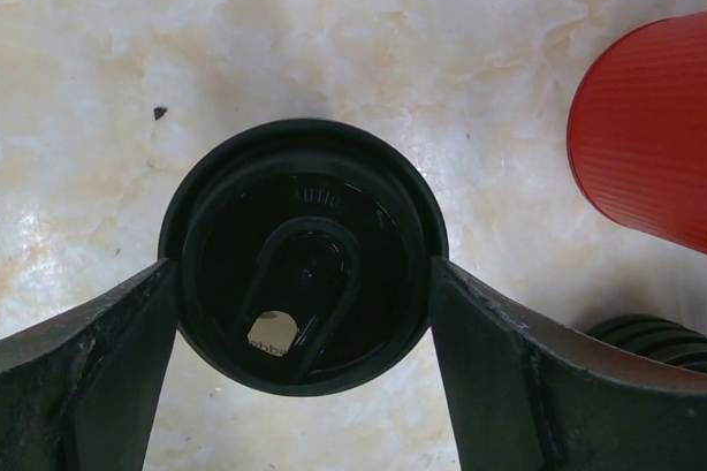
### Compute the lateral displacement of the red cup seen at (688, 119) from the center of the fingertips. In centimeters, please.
Something like 13.8cm right.

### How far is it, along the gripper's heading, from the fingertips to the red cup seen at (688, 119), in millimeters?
55mm in the pointing direction.

